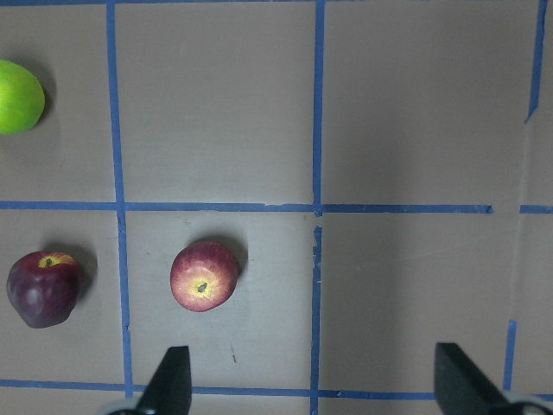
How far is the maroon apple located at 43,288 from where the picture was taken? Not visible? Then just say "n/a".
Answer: Roughly 424 millimeters
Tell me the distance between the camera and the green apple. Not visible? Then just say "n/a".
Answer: Roughly 409 millimeters
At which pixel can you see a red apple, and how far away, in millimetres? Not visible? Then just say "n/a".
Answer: 205,275, 421 millimeters
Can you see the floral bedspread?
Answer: Nope
